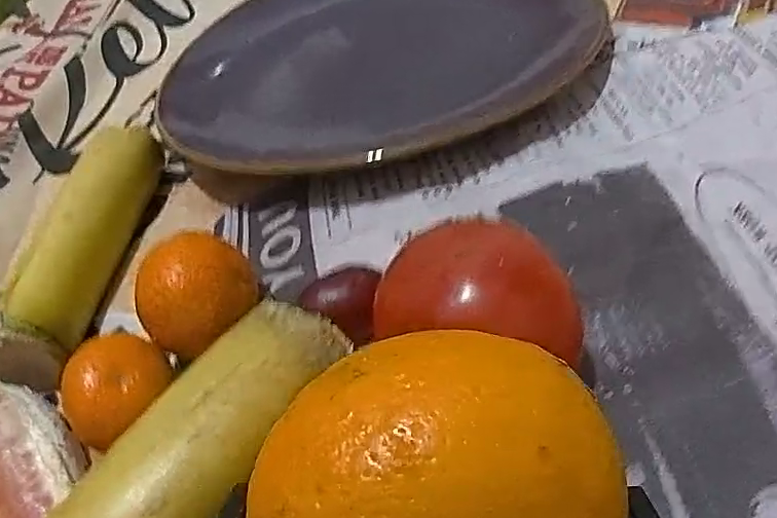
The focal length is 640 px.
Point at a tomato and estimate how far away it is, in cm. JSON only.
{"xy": [479, 291], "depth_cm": 13.1}
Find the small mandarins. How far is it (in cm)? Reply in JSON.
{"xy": [196, 291], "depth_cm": 16.1}
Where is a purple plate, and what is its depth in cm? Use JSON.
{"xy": [381, 65], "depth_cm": 25.4}
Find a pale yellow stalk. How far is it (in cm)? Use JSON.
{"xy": [165, 476], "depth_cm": 11.9}
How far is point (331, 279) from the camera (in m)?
0.170
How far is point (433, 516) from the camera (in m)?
0.086
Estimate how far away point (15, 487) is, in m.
0.147
